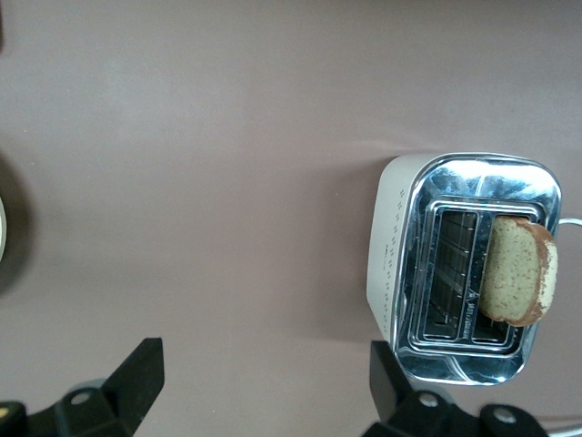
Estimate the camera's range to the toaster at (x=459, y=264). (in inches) It's 14.7 in away.
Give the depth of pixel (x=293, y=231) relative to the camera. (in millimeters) 537 mm.
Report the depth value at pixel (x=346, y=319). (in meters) Roughly 0.561 m from the viewpoint.
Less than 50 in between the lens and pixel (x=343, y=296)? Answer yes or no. yes
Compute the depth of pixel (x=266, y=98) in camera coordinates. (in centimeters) I'd estimate 50.4 cm.
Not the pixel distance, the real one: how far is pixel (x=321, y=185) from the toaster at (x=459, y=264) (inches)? roughly 8.9 in
